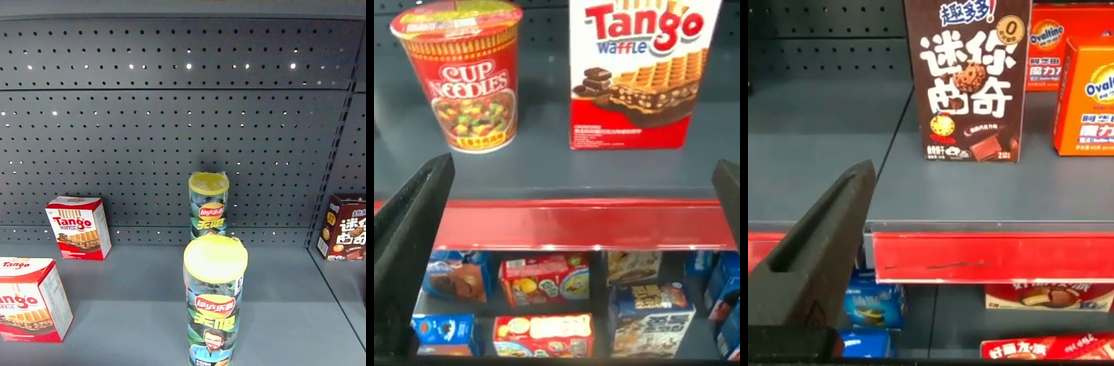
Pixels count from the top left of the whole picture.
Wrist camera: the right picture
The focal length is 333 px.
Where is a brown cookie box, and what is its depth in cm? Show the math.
Position in the image: (967, 82)
Edges: (914, 80), (1023, 80)
Span in pixels = 1023 − 914 = 109 px
Actual span ≈ 8.6 cm
Distance = focal length × actual span ÷ span in pixels = 333 × 8.6 ÷ 109 = 26.3 cm
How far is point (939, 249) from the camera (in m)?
0.249
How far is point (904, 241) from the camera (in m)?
0.248
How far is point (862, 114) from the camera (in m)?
0.387
